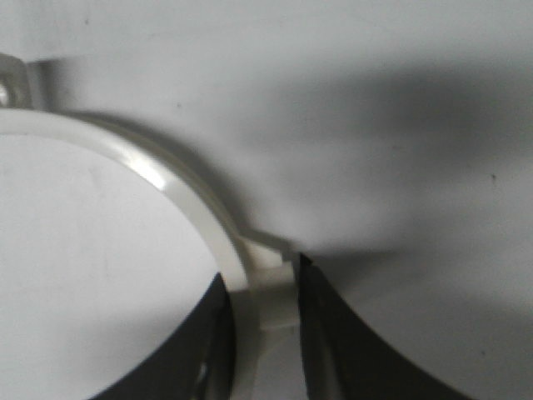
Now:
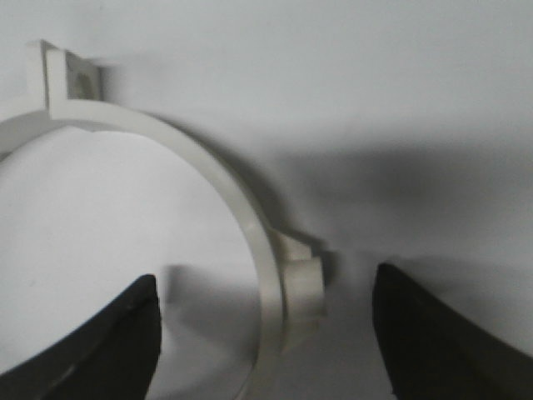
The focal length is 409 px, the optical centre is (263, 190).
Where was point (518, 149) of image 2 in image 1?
out of view
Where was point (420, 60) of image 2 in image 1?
out of view
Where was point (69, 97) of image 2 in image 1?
out of view
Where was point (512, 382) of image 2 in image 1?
on the gripper
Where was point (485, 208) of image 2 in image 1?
out of view
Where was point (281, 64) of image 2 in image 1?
out of view
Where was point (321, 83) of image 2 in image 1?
out of view
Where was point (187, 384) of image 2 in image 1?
out of view
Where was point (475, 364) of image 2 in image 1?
on the gripper
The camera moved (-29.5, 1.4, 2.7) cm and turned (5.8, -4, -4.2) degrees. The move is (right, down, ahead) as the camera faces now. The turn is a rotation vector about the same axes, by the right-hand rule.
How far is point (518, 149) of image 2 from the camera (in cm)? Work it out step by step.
Match in image 1: out of view, so can't triangulate
Depth ≈ 12.0 cm
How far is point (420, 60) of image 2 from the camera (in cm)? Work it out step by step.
Match in image 1: out of view, so can't triangulate
Depth ≈ 12.2 cm
